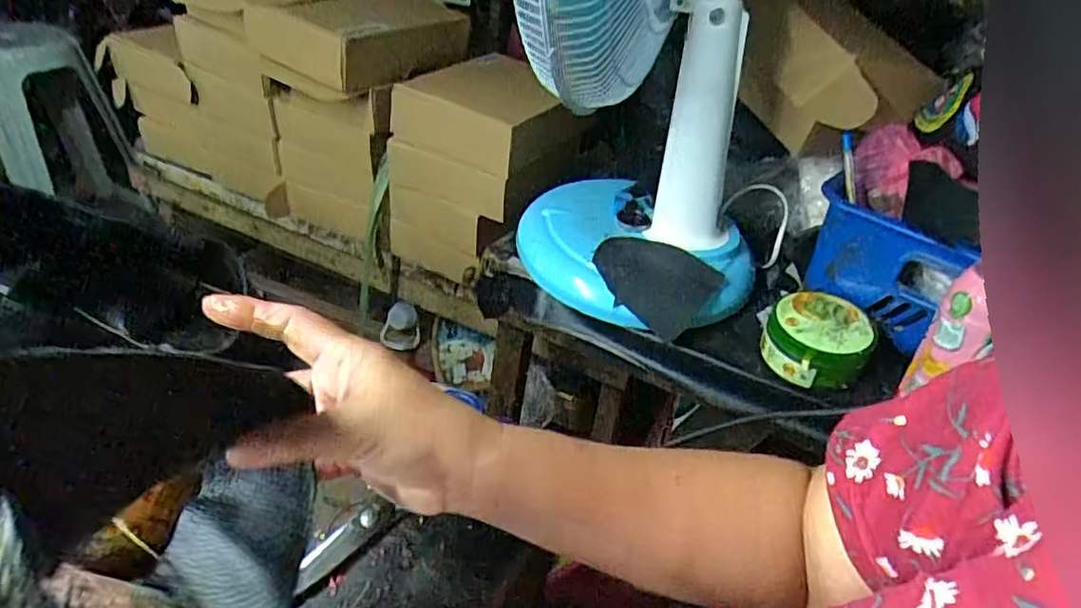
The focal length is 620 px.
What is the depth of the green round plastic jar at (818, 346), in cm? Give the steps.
Edge pixels: (759, 342), (877, 342)
Real span ~ 12.4 cm
Span in the image = 877 - 759 = 118 px
Distance from the camera = focal length * real span / span in the image = 620 * 12.4 / 118 = 65.2 cm
